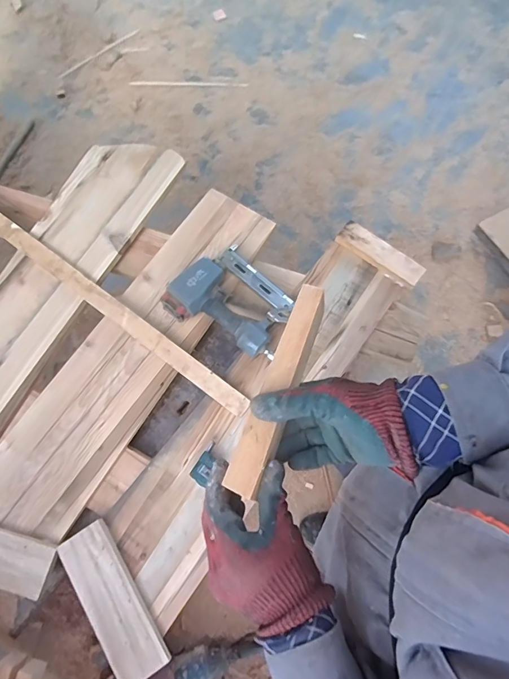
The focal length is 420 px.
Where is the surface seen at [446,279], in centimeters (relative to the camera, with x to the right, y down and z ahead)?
(72.3, -22.7, 158.3)

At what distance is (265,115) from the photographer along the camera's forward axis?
71.47 inches

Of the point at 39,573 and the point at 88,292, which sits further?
the point at 88,292

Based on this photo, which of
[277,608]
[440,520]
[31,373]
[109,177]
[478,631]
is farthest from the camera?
[109,177]

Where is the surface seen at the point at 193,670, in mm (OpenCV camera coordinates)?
(-167, 907, 1152)

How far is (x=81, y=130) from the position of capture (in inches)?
73.18

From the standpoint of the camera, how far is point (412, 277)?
0.956 meters

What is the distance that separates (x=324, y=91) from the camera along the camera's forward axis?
6.037 ft

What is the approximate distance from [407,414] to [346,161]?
1.591 m

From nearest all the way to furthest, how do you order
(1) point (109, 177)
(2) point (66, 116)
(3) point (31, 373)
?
1. (3) point (31, 373)
2. (1) point (109, 177)
3. (2) point (66, 116)

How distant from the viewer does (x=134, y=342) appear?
967mm

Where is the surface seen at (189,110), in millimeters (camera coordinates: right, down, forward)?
(-288, -1010, 1852)

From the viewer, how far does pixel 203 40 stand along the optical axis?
6.395ft

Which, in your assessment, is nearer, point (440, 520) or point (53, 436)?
point (440, 520)

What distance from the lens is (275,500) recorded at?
392 mm

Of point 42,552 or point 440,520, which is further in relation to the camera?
point 42,552

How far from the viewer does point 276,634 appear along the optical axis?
0.349 m

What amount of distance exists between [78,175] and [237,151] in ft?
2.757

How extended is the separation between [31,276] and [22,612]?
0.748 meters

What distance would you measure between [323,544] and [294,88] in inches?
75.11

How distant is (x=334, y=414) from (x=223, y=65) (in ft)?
6.659

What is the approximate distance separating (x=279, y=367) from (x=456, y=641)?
0.246m

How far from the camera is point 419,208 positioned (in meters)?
1.690
